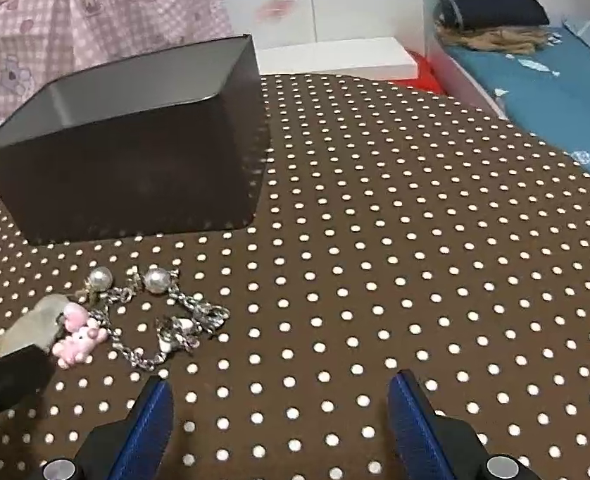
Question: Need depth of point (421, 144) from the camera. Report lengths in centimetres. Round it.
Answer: Around 25 cm.

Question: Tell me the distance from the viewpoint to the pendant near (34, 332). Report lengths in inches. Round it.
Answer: I'd estimate 7 in.

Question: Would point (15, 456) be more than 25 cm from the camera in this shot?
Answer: No.

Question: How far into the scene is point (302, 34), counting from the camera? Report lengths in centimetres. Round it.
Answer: 140 cm from the camera.

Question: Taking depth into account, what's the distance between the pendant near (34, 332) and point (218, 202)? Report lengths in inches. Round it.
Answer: Best guess: 4 in.

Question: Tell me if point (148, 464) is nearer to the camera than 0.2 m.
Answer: Yes.

